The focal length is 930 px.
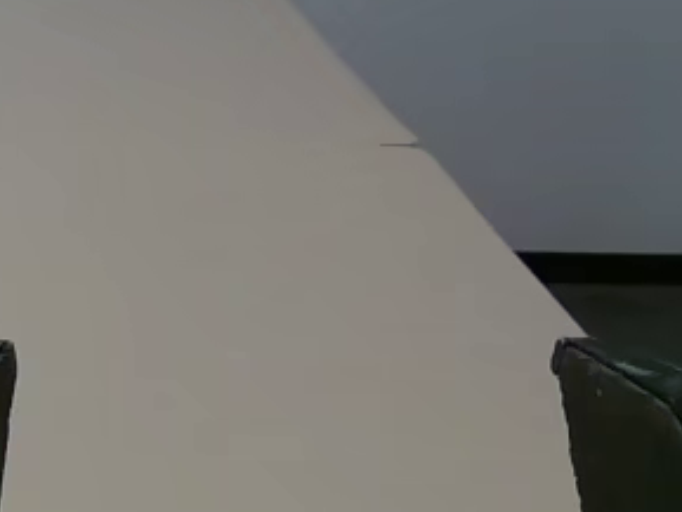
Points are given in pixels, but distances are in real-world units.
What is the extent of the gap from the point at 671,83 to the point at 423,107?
400 millimetres

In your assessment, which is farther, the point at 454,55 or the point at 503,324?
the point at 454,55

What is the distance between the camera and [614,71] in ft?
4.490

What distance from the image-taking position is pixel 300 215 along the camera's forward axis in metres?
0.398

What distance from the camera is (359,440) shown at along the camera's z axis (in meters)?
0.285

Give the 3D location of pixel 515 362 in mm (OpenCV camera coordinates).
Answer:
(61, 38, 342)

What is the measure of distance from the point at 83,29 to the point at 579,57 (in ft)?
3.035

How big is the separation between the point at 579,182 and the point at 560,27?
276 mm

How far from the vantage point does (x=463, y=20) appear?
121.4 centimetres

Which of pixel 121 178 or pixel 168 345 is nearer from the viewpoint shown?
pixel 168 345

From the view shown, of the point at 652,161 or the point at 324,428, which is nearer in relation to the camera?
the point at 324,428

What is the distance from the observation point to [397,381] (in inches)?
12.41

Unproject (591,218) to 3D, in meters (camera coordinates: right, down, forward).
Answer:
(0.387, -0.056, 1.531)

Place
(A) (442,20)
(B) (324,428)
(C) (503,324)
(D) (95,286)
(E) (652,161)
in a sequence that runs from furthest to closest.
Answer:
(E) (652,161) → (A) (442,20) → (C) (503,324) → (D) (95,286) → (B) (324,428)

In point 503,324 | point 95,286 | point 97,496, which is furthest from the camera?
point 503,324

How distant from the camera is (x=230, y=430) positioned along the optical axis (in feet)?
0.900

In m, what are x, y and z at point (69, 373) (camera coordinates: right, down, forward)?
(-0.084, 0.036, 0.278)

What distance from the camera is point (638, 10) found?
1.314 metres

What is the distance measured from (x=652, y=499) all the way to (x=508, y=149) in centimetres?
129.4

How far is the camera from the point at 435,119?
1.288m

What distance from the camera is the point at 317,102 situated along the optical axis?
51.2 cm

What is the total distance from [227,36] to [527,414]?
1.128ft

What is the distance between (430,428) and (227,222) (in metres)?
0.130
